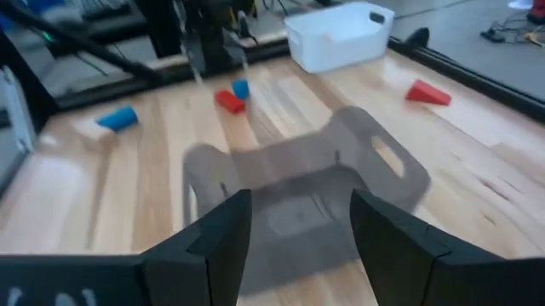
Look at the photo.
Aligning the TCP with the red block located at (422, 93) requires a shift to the right.
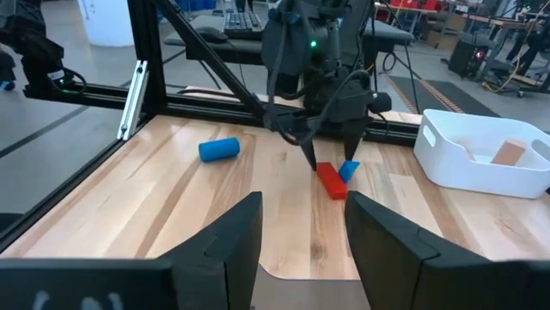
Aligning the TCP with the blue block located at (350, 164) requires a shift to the right.
